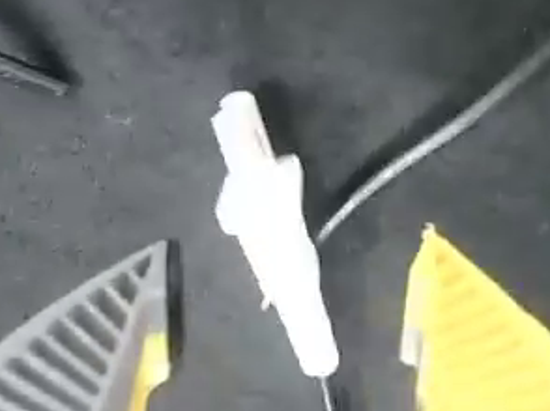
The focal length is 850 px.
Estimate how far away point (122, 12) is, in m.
0.164
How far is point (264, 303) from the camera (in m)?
0.173
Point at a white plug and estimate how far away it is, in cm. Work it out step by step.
Location: (259, 212)
Endpoints: (240, 93), (287, 333)
Apparent span = sqrt((287 - 240)**2 + (333 - 93)**2) = 245 px
Actual span ~ 4.7 cm
Distance from the camera = focal length * actual span / apparent span = 850 * 4.7 / 245 = 16.3 cm
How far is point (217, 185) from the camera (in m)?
0.170
